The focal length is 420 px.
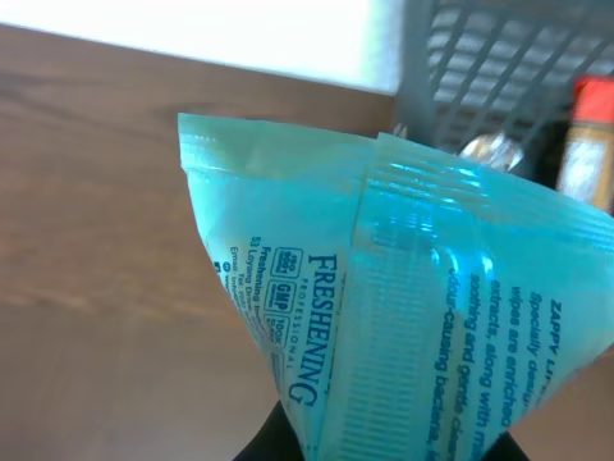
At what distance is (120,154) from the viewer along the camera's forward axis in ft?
1.70

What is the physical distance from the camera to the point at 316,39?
1.722 feet

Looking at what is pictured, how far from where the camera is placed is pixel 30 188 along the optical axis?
19.32 inches

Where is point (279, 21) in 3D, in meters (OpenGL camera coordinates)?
(-0.032, 0.255, -0.510)

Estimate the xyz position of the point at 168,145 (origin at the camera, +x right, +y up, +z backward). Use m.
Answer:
(-0.168, 0.104, -0.528)

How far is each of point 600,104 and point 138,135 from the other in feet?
1.71

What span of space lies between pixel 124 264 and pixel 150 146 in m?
0.15

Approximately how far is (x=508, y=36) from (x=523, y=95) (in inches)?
3.47

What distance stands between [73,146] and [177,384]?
305mm

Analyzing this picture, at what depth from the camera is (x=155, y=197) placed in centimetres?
49.8

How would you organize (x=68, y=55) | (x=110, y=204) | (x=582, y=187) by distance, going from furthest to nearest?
(x=68, y=55) → (x=110, y=204) → (x=582, y=187)

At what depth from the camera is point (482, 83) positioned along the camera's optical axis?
430 millimetres

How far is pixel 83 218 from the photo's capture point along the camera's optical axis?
0.48 meters

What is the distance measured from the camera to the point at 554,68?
0.40 m

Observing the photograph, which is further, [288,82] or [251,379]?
[288,82]

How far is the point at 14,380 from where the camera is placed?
41.3cm

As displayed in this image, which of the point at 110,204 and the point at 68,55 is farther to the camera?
the point at 68,55

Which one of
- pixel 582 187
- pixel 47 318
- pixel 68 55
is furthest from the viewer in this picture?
pixel 68 55

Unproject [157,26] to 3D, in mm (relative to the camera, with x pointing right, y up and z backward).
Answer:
(-188, 260, -548)

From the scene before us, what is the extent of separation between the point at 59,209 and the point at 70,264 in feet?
0.22

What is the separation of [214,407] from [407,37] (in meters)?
0.37

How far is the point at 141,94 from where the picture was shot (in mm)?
554

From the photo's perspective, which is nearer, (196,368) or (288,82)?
(196,368)
